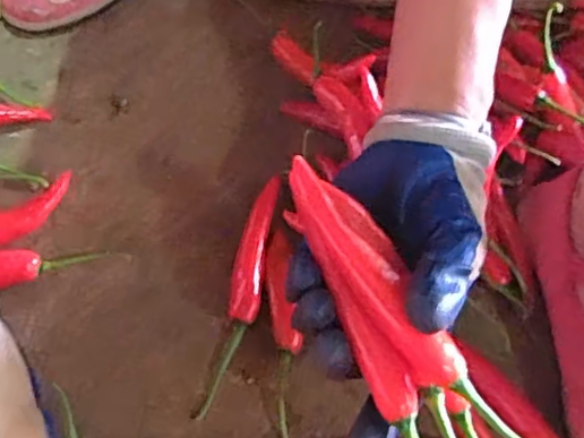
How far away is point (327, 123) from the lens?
483 mm

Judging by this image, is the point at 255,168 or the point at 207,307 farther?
the point at 255,168

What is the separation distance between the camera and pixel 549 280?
410mm

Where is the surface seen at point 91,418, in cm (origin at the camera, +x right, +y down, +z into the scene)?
(-11.7, 11.6, 38.3)

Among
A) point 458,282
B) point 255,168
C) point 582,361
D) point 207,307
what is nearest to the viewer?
point 458,282

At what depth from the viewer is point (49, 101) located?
1.676 feet

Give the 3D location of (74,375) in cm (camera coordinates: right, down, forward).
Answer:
(-13.1, 9.4, 39.7)

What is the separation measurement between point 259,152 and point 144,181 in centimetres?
8.4

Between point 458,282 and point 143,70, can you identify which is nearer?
point 458,282

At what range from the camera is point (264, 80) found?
1.712 feet

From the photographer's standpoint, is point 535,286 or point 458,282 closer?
point 458,282

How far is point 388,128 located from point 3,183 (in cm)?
28.2

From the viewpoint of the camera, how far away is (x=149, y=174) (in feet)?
1.562

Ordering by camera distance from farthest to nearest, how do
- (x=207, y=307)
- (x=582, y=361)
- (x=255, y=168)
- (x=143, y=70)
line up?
(x=143, y=70) → (x=255, y=168) → (x=207, y=307) → (x=582, y=361)

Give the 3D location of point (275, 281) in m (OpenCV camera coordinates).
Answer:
(-0.011, 0.040, 0.426)

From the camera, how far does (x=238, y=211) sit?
0.461 metres

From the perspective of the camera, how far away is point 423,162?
0.334 metres

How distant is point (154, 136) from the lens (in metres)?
0.496

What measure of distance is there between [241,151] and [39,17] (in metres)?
0.203

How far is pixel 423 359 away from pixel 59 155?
314 millimetres

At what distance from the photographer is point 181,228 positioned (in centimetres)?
45.5

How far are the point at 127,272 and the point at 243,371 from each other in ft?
0.335

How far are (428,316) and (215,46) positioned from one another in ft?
1.142
